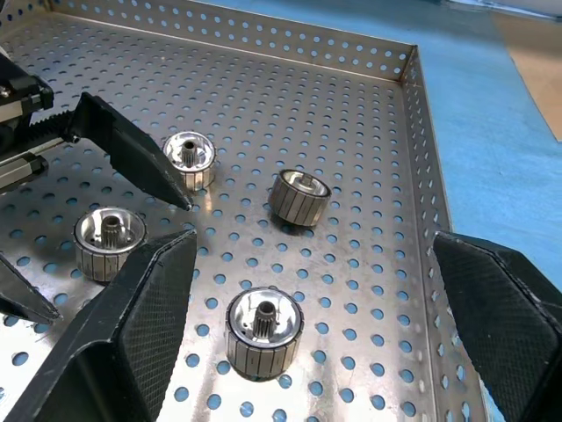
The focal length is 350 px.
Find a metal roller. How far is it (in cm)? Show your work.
Position in the image: (299, 197)
Edge pixels: (273, 185), (323, 210)
Apparent size = √((323 − 273)² + (210 − 185)²) = 56 px
Actual size ≈ 3.3 cm
Distance from the camera = focal length × actual size / apparent size = 350 × 3.3 / 56 = 20.6 cm
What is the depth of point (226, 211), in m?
0.225
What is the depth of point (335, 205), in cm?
24.1
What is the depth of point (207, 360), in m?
0.164
